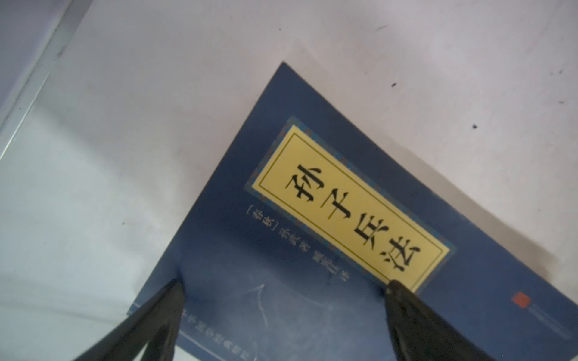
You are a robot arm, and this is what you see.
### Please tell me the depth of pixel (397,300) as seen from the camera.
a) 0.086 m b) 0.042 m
a)

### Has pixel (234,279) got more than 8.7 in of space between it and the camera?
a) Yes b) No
b)

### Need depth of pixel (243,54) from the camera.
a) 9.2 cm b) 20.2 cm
a)

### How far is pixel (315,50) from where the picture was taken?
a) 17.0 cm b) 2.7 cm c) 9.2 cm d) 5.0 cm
c)

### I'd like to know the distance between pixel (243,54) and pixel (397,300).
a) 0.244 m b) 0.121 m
b)

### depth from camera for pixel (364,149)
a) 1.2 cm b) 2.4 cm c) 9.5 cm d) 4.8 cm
c)

